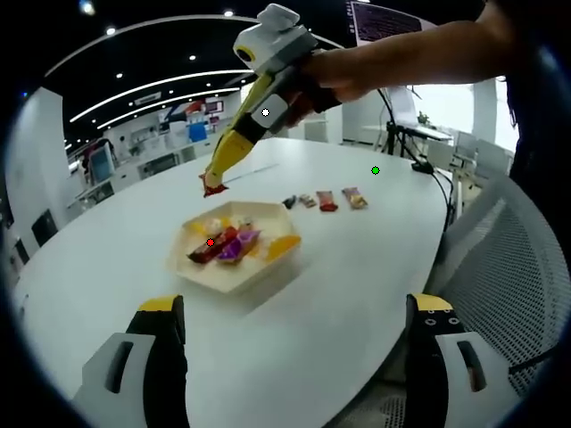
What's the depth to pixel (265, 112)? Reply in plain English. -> Around 154 mm.
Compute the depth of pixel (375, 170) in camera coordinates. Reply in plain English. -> About 581 mm from the camera.
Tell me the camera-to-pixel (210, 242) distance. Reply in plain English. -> Around 280 mm.
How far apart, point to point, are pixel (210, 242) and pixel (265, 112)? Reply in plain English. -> Straight line: 214 mm.
